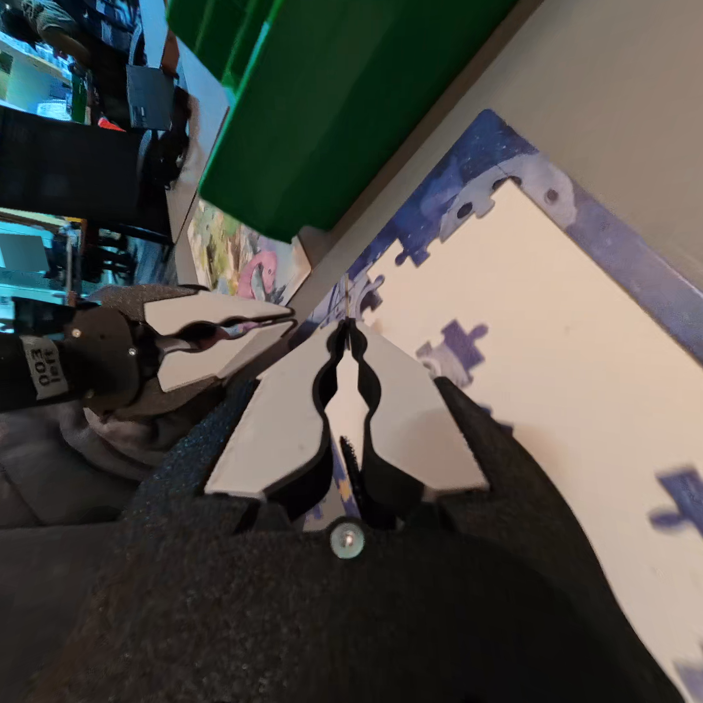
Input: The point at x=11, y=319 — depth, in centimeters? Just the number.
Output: 470.5
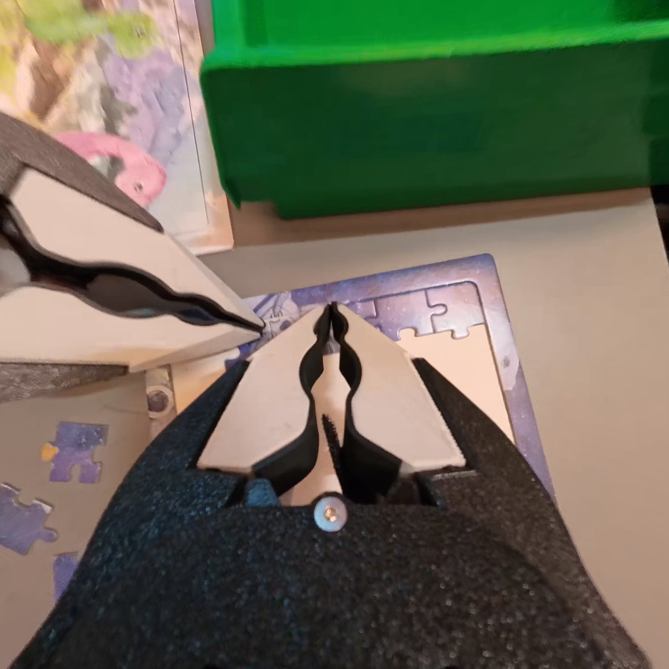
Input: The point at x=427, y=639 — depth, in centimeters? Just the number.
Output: 3.8
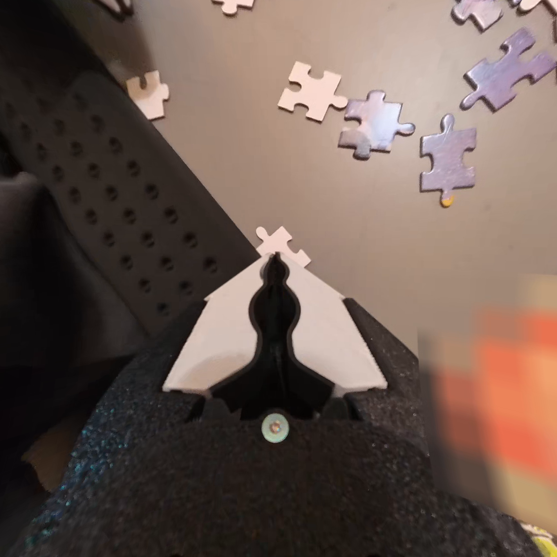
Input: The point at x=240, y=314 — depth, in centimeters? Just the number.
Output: 8.8
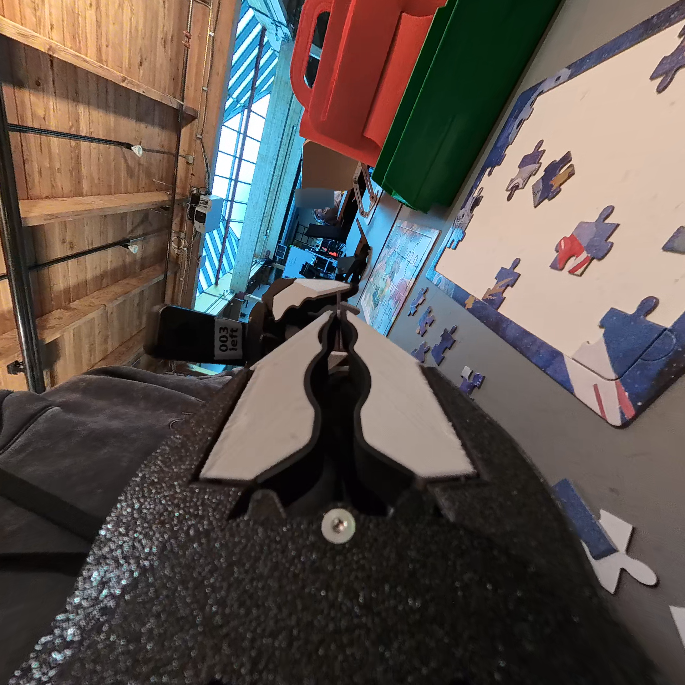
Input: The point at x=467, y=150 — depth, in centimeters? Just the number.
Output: 36.7
